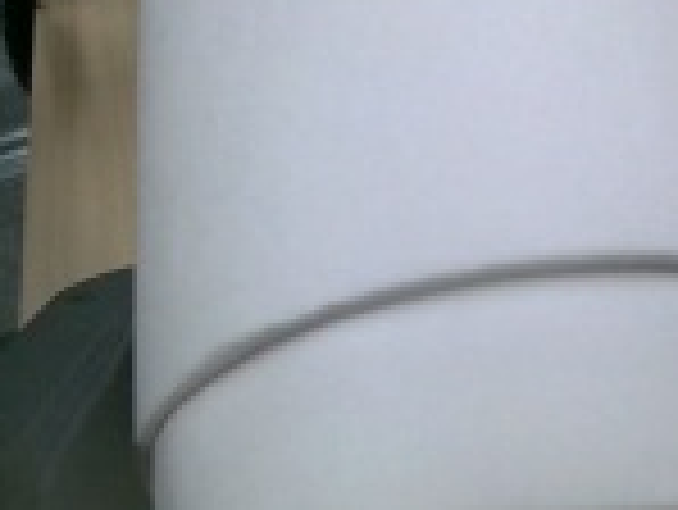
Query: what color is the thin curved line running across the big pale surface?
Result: gray
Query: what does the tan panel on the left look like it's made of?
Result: wood or wood laminate
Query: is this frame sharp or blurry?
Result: It's blurry, with soft edges and little fine detail.
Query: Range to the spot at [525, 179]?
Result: Maybe 55 mm.
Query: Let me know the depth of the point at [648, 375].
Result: Estimated at 51 mm.
